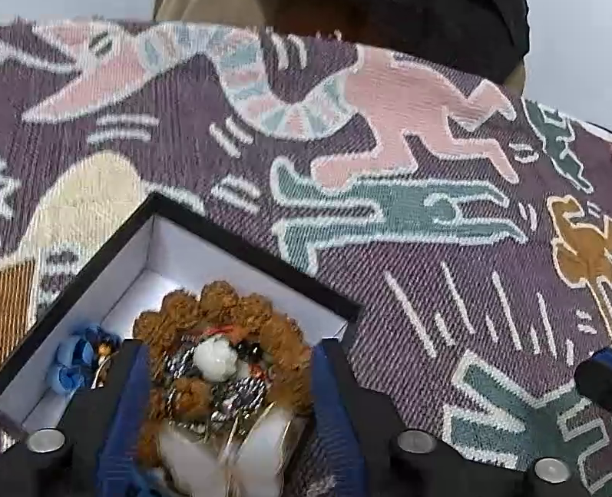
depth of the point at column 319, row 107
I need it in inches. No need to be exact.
15 inches

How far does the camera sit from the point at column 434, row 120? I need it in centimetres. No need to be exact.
43 centimetres

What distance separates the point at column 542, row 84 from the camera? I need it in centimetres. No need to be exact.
111 centimetres

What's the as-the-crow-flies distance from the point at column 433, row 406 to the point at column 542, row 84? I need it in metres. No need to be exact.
1.16 metres

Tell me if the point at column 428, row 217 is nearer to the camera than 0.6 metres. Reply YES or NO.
YES

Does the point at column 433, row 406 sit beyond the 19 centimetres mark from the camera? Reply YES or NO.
YES

